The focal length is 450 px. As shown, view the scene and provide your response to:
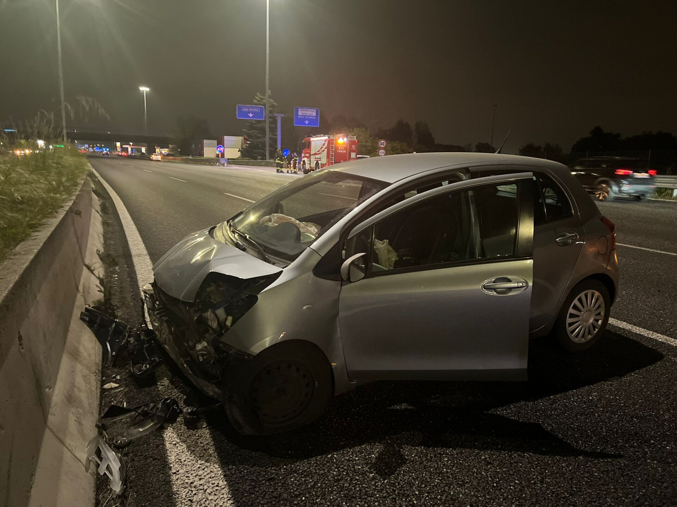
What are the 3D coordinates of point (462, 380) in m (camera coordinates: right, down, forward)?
(0.80, 0.82, 2.93)

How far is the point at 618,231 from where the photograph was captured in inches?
395

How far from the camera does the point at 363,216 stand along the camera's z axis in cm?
285

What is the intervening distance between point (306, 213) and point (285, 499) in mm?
8535

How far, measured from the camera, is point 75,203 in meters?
5.94

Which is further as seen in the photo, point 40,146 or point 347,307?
point 40,146

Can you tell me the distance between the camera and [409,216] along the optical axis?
3.23m

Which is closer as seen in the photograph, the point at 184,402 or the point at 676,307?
the point at 184,402

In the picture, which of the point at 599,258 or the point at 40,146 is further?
the point at 40,146

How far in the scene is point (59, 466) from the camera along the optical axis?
2033 millimetres

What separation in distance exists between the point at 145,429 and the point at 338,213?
6.60 ft

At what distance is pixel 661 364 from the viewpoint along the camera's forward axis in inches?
144

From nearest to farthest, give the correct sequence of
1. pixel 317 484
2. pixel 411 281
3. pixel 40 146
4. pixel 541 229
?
pixel 317 484, pixel 411 281, pixel 541 229, pixel 40 146

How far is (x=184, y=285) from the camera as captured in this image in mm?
3035

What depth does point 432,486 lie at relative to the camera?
7.55 feet

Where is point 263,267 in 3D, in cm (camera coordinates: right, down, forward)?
(-47, 9, 281)

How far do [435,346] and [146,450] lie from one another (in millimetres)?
1754

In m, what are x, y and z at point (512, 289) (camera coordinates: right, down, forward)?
(1.07, 0.22, 2.78)

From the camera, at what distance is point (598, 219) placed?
3.74 meters

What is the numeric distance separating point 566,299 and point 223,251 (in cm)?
264

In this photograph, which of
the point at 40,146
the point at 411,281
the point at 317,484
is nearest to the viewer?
the point at 317,484

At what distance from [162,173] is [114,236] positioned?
2079cm

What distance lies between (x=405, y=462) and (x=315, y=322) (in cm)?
90
